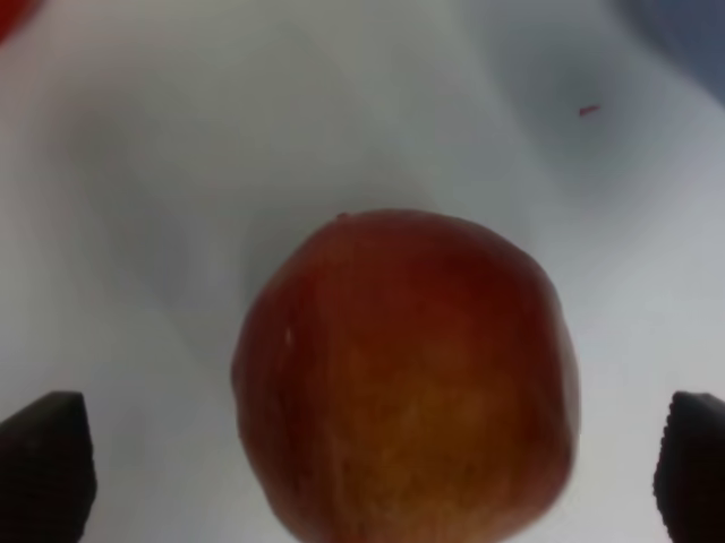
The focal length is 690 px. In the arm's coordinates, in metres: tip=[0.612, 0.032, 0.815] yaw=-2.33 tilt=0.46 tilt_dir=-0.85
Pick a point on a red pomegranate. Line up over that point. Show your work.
Red pomegranate: pixel (408, 372)
Going straight down, the gripper lands at: (379, 443)
Error right in the image ≈ 0.003 m
Error up in the image ≈ 0.013 m
Image right, in the arm's axes = (cos(yaw), sin(yaw)) = (cos(-2.33), sin(-2.33)) = (-0.688, -0.725)
Image up, in the arm's axes = (-sin(yaw), cos(yaw)) = (0.725, -0.688)
Move = error right * image right + error up * image up = 0.003 * (-0.688, -0.725) + 0.013 * (0.725, -0.688) = (0.007, -0.011) m
New position = tip + move = (0.612, 0.032) + (0.007, -0.011) = (0.619, 0.021) m
Distance to move = sqrt(0.007^2 + (-0.011)^2) = 0.013 m
Lined up before moving (within 0.02 m)? 0.013 < 0.02, so yes
